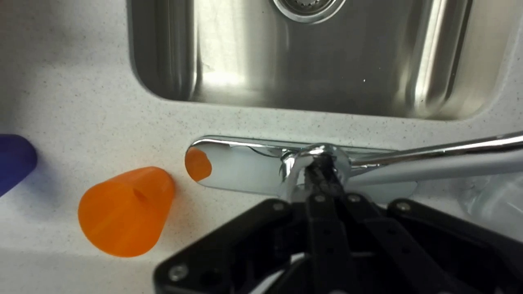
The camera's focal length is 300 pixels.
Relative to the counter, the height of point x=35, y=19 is 0.0 centimeters.
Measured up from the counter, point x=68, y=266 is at 2.5 centimeters.
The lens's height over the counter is 32.1 centimeters.
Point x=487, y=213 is 3.4 centimeters above the counter.
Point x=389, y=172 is 8.7 centimeters above the counter.
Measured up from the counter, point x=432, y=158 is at 10.5 centimeters.
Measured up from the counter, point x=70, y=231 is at 0.0 centimeters.
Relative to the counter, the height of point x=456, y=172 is 11.3 centimeters.
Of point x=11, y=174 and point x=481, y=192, point x=481, y=192 is lower.
